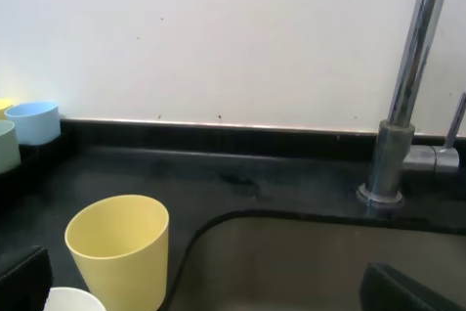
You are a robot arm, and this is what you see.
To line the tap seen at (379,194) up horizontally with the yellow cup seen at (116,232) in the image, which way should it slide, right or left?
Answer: Left.
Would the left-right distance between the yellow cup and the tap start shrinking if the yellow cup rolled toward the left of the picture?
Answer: No.
